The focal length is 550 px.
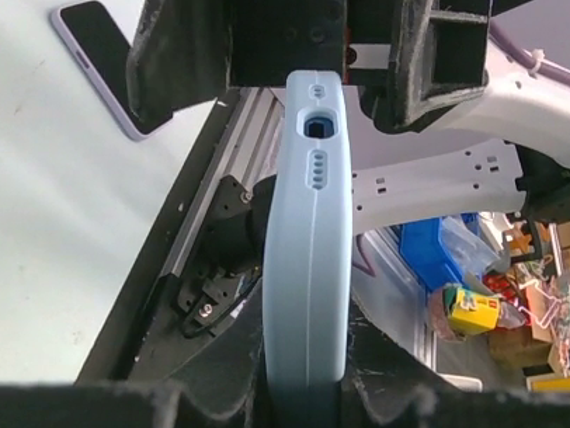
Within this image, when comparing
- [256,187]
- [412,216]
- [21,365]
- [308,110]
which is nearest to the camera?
[308,110]

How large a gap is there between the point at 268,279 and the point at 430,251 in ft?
3.187

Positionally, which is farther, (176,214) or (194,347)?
(176,214)

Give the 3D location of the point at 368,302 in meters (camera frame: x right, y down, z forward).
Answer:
(0.135, 0.142, 0.877)

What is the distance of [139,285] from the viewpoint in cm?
53.5

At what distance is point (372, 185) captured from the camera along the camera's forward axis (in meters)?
0.519

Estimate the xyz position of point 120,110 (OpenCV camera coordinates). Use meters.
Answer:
(-0.169, -0.107, 0.573)

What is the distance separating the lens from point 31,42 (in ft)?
1.717

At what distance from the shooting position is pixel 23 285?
44.0 cm

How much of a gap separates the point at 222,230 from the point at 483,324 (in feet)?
1.867

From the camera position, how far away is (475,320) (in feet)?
3.102

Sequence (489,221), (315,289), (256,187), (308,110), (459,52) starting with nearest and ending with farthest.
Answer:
(315,289) < (308,110) < (459,52) < (256,187) < (489,221)

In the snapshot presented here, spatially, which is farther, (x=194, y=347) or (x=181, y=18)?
(x=181, y=18)

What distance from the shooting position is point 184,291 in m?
0.558

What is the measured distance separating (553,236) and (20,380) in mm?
4067

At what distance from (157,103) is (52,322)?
1.186 ft

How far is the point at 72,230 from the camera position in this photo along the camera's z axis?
0.492m

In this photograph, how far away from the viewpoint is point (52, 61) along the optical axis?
53.5cm

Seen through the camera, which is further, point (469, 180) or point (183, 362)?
point (469, 180)

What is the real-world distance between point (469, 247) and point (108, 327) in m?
0.800

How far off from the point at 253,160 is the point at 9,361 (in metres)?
0.413

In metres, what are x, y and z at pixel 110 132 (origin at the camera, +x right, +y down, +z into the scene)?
(-0.176, -0.082, 0.564)

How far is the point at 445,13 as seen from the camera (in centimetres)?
17.5
